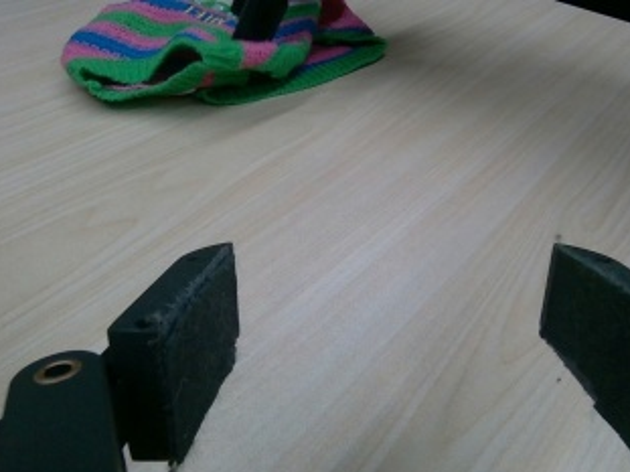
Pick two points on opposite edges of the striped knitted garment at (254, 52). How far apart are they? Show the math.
True size ≈ 21.7 cm
Opposite edges: (63, 52), (381, 52)
Size in the image = 381 - 63 = 318 px
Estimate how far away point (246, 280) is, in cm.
19.0
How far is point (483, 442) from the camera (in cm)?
14.9
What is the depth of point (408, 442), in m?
0.148
